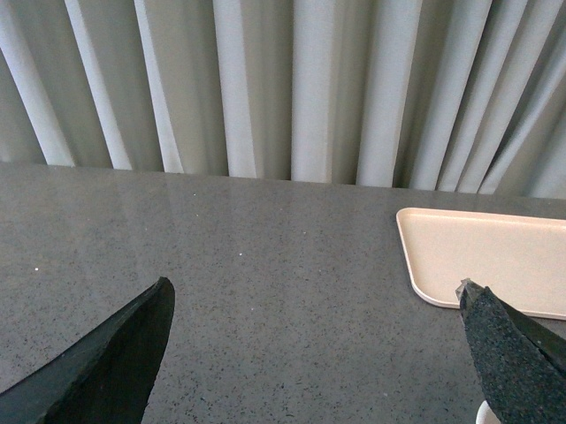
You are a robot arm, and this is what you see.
please estimate depth for the plate seen at column 494, row 261 ~492 millimeters
From the camera, how far is the spot at pixel column 419, row 86? ~610 millimeters
Estimate how far from the lens the spot at pixel column 507, row 130 is. ~622 millimeters
